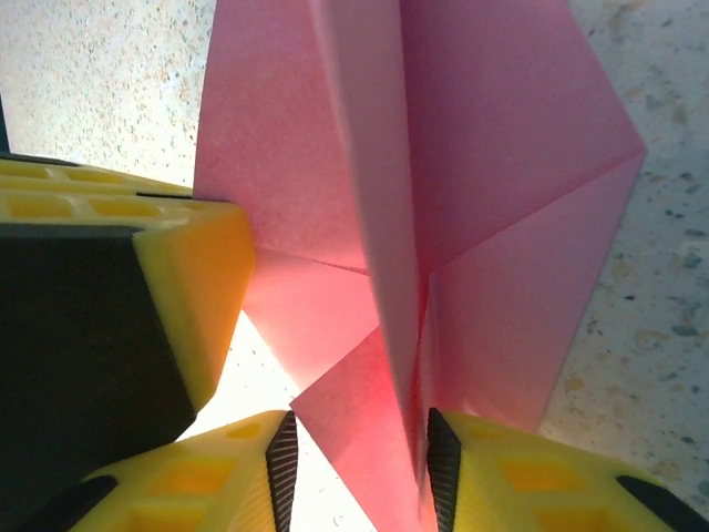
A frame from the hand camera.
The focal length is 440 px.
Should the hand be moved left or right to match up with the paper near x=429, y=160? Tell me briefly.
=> Pretty sure it's right.
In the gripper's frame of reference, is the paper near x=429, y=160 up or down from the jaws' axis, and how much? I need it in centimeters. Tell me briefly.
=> Estimate: 5.1 cm up.
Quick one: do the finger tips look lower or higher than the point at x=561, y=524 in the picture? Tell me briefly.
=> The finger tips are higher in the picture.
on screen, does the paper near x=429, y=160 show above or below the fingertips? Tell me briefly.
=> The paper near x=429, y=160 appears above the fingertips in the image.
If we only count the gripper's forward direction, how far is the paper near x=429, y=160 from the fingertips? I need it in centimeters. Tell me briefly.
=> 3.2 cm from the fingertips.
